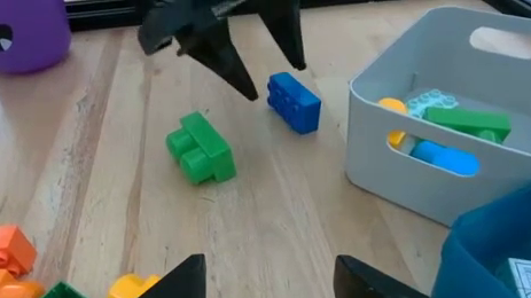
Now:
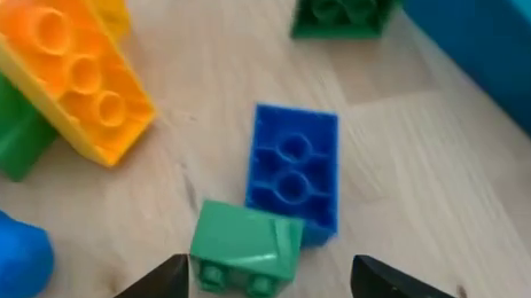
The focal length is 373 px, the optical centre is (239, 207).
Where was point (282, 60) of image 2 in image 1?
out of view
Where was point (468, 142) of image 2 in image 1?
out of view
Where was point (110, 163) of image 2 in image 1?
out of view
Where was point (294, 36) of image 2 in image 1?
out of view
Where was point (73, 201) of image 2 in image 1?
out of view
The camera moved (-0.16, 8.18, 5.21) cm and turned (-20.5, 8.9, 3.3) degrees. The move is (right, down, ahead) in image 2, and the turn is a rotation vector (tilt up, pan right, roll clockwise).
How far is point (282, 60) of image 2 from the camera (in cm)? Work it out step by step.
In image 1: out of view, so can't triangulate
Depth ≈ 18.2 cm
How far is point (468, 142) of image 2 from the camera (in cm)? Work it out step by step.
In image 1: out of view, so can't triangulate
Depth ≈ 16.9 cm
